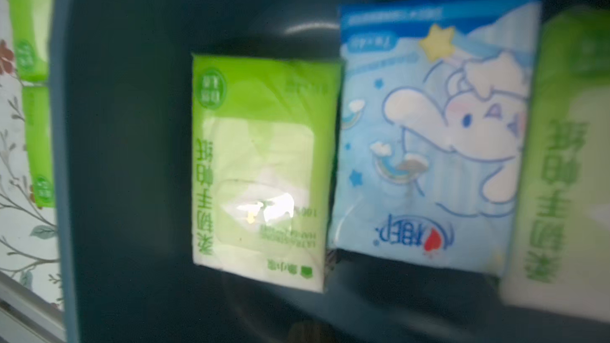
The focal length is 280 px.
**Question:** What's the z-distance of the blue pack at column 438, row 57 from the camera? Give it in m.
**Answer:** 0.075 metres.

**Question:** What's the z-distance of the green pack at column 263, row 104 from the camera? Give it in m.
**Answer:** 0.087 metres.

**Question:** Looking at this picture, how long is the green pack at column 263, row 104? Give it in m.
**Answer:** 0.067 metres.

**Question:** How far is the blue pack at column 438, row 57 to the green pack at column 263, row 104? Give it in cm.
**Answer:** 5.1 centimetres.

